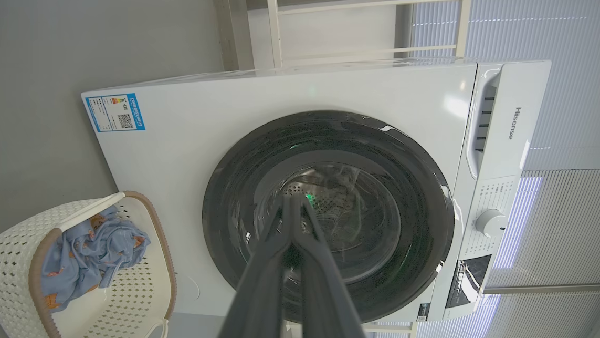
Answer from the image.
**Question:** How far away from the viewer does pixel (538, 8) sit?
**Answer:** 88.3 cm or so.

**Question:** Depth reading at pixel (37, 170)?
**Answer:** Looks like 39.1 cm.

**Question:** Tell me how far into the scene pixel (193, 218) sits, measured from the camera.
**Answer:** Roughly 53.6 cm.

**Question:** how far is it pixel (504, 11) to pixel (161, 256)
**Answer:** I get 130.5 cm.

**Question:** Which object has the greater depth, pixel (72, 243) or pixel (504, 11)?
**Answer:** The farther one is pixel (504, 11).

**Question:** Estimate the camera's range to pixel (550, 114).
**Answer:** That's 105.0 cm.

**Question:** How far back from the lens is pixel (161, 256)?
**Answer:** Somewhere near 51.4 cm.

